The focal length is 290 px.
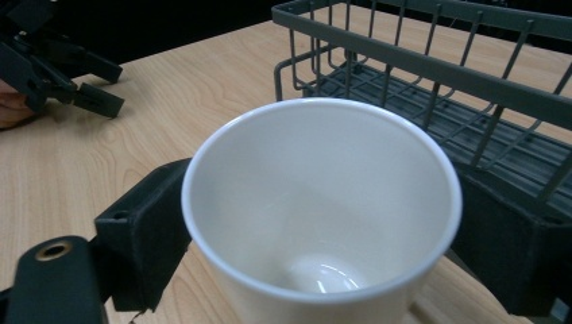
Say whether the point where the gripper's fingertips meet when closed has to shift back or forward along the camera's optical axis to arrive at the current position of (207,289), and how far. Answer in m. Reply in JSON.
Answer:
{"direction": "forward", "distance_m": 0.049}

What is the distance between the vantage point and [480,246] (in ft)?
0.246

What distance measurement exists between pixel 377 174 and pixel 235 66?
1.036 feet

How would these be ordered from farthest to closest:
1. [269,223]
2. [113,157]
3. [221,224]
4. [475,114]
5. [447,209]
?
[113,157], [475,114], [269,223], [221,224], [447,209]

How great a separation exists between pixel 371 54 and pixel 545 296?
0.399 ft

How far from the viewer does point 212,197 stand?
83 millimetres

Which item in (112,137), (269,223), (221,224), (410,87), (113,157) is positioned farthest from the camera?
(112,137)

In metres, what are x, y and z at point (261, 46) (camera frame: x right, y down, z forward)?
(-0.035, -0.170, 0.429)

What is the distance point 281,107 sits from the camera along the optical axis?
10.6cm

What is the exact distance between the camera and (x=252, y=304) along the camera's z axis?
6.5 cm

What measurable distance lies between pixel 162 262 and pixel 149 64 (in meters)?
0.410

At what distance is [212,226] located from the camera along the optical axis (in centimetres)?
8.0

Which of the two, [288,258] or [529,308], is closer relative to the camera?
[529,308]

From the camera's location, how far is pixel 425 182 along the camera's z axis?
89 mm

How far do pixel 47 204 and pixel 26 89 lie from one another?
0.110 meters

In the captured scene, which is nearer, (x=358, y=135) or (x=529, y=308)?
(x=529, y=308)

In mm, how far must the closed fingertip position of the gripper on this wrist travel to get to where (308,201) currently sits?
19

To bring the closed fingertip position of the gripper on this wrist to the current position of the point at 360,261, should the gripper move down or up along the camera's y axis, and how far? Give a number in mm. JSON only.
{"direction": "down", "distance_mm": 37}

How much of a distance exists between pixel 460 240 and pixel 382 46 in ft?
0.325

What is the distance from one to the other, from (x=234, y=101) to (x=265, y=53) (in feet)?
0.429

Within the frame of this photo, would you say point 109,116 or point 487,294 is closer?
point 487,294

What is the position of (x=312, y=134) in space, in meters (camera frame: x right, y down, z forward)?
(0.011, -0.011, 0.112)

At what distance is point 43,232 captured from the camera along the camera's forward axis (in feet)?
0.657

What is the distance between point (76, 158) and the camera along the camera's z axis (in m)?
0.261

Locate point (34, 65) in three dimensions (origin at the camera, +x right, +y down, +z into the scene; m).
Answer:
(-0.218, -0.085, 0.254)

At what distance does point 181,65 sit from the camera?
39.7 cm

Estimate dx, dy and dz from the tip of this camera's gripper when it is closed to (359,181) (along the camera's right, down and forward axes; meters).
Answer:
(0.021, -0.001, 0.004)
